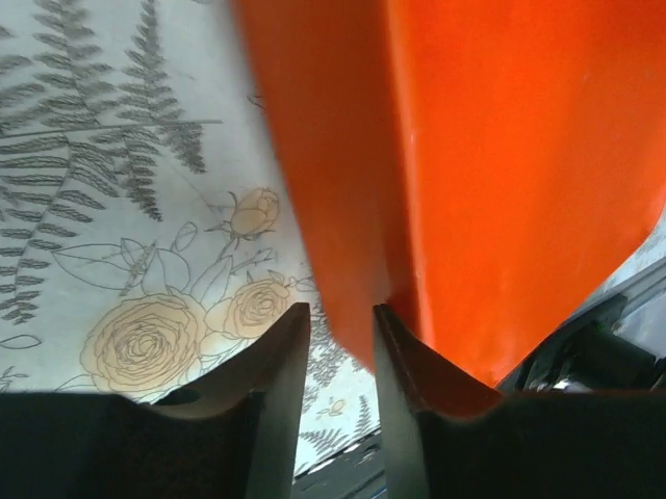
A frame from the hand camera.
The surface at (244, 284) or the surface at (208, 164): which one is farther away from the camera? The surface at (244, 284)
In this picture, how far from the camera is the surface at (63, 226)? ~120 millimetres
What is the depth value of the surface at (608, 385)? ~395 millimetres
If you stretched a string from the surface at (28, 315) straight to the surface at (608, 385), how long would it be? ~443 millimetres
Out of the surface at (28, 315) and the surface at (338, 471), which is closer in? The surface at (28, 315)
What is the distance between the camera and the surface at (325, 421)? ~233 millimetres
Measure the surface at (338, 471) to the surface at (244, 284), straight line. ~157 millimetres
